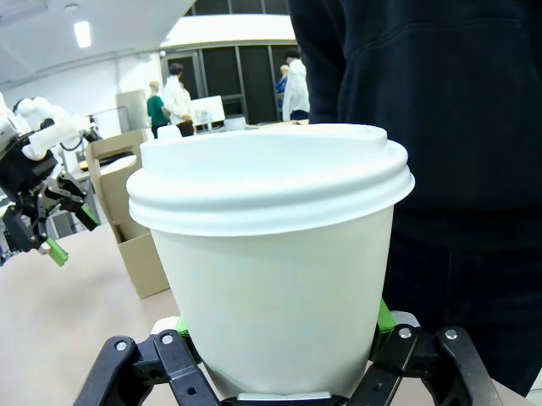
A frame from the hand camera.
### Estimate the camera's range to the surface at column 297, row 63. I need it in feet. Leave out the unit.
11.1

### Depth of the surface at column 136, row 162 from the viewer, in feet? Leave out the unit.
1.5

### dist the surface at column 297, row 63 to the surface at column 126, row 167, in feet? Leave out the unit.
11.2

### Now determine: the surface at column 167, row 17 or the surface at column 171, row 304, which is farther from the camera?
surface at column 167, row 17

